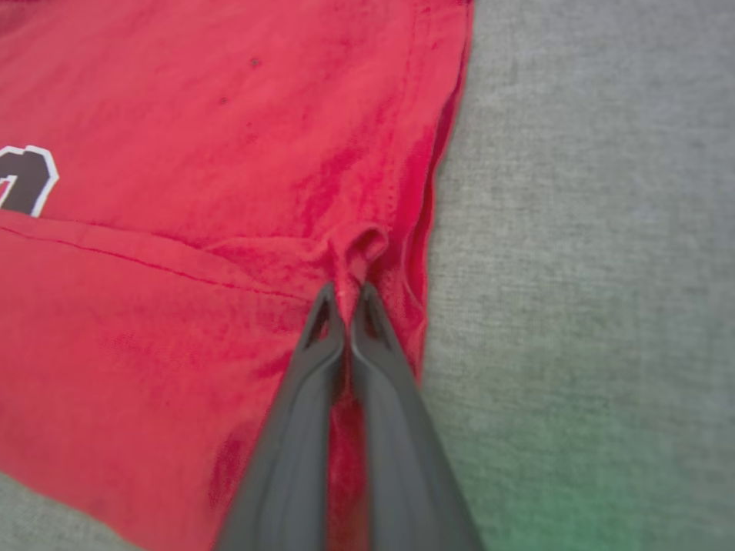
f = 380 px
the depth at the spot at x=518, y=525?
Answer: About 0.080 meters
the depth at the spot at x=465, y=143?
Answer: About 0.107 meters
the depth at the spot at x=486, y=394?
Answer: About 0.087 meters
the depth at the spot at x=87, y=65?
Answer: About 0.149 meters
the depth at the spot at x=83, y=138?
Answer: About 0.134 meters
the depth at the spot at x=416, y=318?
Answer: About 0.093 meters
